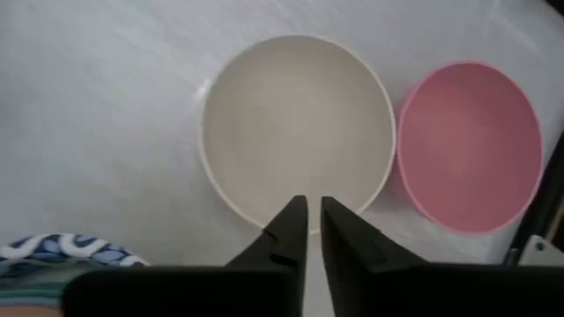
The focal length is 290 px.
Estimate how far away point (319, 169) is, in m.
0.270
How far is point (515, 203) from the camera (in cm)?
25.5
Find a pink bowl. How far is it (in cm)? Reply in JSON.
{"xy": [466, 144], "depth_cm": 30.1}
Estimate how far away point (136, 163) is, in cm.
27.5
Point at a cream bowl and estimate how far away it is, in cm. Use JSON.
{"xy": [298, 123], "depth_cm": 29.0}
